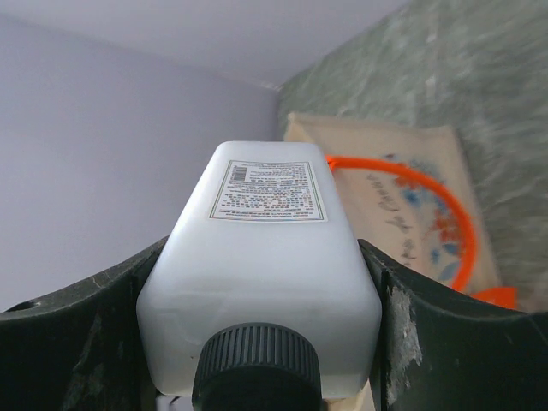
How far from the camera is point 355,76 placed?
2.284 feet

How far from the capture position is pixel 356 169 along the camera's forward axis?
359 mm

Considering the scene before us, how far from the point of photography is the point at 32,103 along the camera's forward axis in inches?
28.21

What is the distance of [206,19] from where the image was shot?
685mm

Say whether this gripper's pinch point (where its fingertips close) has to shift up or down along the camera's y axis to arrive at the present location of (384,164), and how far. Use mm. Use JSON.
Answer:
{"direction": "up", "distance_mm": 57}

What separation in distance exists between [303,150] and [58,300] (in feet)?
0.486

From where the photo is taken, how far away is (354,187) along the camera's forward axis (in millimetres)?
349

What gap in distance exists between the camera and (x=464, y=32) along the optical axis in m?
0.493

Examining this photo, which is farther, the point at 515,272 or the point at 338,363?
the point at 515,272

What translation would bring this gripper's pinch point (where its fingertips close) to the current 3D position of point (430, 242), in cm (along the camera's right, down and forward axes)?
(16.3, 2.6, 20.9)

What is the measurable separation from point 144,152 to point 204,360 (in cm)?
82.1

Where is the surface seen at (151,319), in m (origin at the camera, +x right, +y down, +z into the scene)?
(-0.035, 0.032, 0.092)

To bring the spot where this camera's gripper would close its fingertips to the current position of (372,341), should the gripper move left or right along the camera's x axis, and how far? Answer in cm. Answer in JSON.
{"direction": "right", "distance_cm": 3.0}

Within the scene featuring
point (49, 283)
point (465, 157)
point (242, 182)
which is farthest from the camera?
point (49, 283)

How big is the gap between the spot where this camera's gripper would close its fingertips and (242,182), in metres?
0.029

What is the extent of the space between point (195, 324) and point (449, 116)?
52.1 cm

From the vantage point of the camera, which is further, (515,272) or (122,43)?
(122,43)

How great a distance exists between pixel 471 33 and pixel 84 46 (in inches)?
31.11

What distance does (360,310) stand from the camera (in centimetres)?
9.5

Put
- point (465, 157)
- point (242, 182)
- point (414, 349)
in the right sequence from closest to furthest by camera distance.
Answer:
point (414, 349)
point (242, 182)
point (465, 157)

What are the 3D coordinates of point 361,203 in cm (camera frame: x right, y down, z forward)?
(8.3, 0.0, 34.3)

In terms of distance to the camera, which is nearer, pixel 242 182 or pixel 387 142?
pixel 242 182

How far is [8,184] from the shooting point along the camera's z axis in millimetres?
691

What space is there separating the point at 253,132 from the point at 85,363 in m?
0.936

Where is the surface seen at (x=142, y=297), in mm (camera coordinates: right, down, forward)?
(-38, 26, 93)

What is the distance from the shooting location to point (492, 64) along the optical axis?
45.2 cm

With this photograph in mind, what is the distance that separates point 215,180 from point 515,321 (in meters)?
0.125
